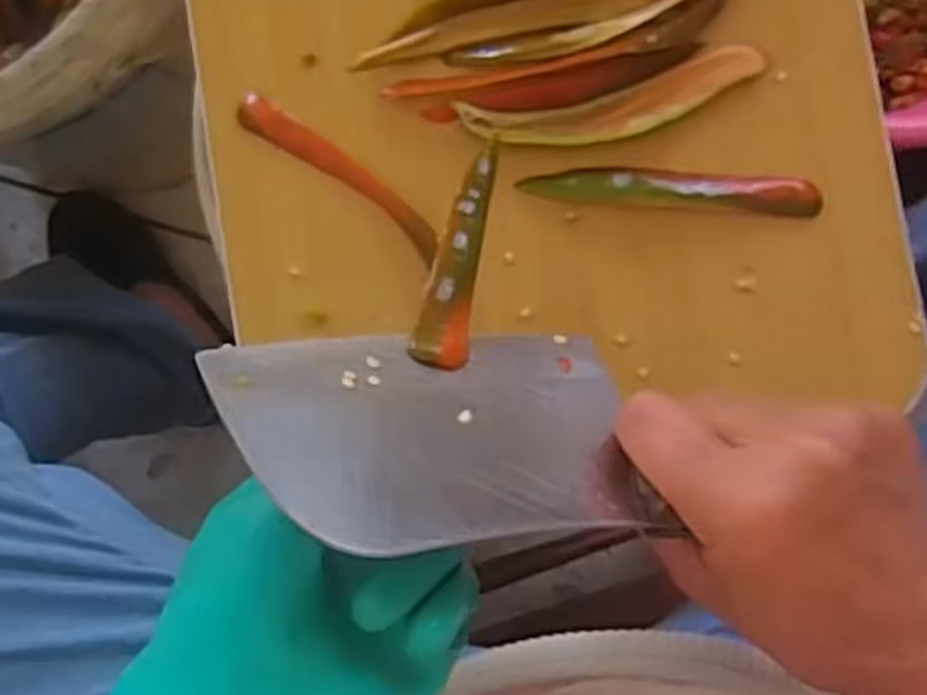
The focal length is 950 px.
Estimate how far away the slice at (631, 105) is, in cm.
41.5
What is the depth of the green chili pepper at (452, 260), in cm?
34.8
